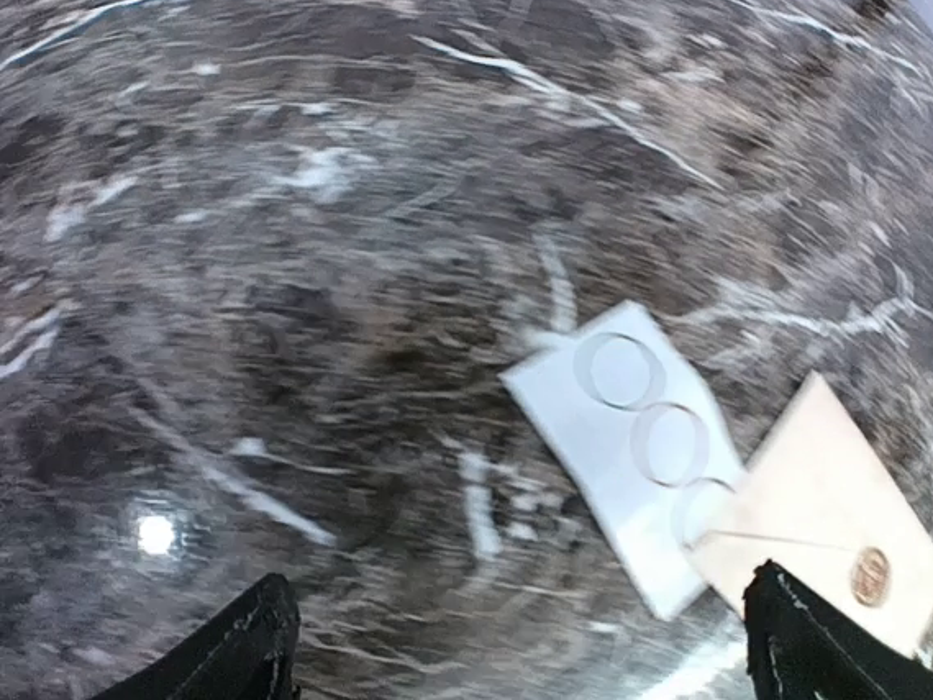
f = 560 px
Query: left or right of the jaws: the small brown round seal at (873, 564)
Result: right
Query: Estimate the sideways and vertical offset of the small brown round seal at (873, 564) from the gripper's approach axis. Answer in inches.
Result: right by 6.9; down by 4.5
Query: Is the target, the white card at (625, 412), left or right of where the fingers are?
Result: right
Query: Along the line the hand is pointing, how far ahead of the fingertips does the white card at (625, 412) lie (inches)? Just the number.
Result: 4.3
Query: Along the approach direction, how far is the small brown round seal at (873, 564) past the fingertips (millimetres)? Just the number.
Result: 86
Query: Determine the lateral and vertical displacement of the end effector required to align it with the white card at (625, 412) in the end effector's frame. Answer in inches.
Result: right by 1.6; down by 1.2
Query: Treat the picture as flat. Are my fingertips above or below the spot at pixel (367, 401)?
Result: below
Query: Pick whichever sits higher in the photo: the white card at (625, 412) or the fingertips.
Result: the white card at (625, 412)
